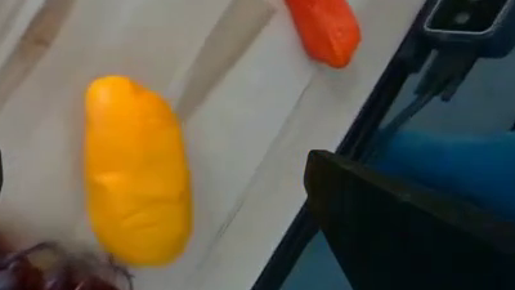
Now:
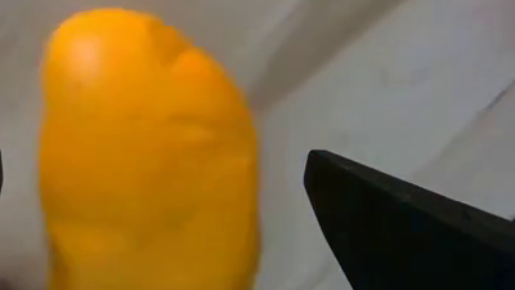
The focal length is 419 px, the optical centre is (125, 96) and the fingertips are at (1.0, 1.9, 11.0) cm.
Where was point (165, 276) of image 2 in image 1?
[153, 188]
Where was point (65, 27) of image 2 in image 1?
[92, 86]
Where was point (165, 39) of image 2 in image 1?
[136, 86]
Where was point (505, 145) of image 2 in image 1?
[312, 122]
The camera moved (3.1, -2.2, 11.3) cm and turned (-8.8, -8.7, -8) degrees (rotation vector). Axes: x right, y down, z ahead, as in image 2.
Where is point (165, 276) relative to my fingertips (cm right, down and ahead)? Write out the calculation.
Same point in image 1: (153, 188)
Lens distortion: small
Corrected for the turn = (153, 188) rotated by (8.8, 8.7, 8) degrees = (208, 131)
Shift in y = 131 - 276 = -145 px
Pixels from centre = 131 - 96 = 35 px
Depth = (focal length · move down - pixels from centre · move ahead) / shift = (419 · (-2.2) - 35 · 11.3) / (-145) = (-921.8 - 395.5) / (-145) = -1317.3 / (-145) = 9.1 cm
Right of the camera = (x - centre x) · depth / focal length = (165 - 125) · 9.1 / 419 = 0.9 cm
Down from the camera = (y - centre y) · depth / focal length = (276 - 96) · 9.1 / 419 = 3.9 cm
From the fingertips = (right, down, depth) - fingertips = (0.9, 3.9, 9.1) - (1.0, 1.9, 11.0) = (-0.1, 2.0, -1.9) cm
If I closed now, would that point be between the fingertips? maybe
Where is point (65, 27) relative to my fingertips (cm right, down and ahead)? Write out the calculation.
Same point in image 1: (92, 86)
Lens distortion: small
Corrected for the turn = (92, 86) rotated by (8.8, 8.7, 8) degrees = (162, 21)
Shift in x = 162 - 65 = 97 px
Pixels from centre = 162 - 125 = 37 px
Depth = (focal length · move right - pixels from centre · move ahead) / shift = (419 · 3.1 - 37 · 11.3) / 97 = (1298.9 - 418.1) / 97 = 880.8 / 97 = 9.1 cm
Right of the camera = (x - centre x) · depth / focal length = (65 - 125) · 9.1 / 419 = -1.3 cm
Down from the camera = (y - centre y) · depth / focal length = (27 - 96) · 9.1 / 419 = -1.5 cm
From the fingertips = (right, down, depth) - fingertips = (-1.3, -1.5, 9.1) - (1.0, 1.9, 11.0) = (-2.3, -3.4, -1.9) cm
If I closed now, would that point be between the fingertips? no
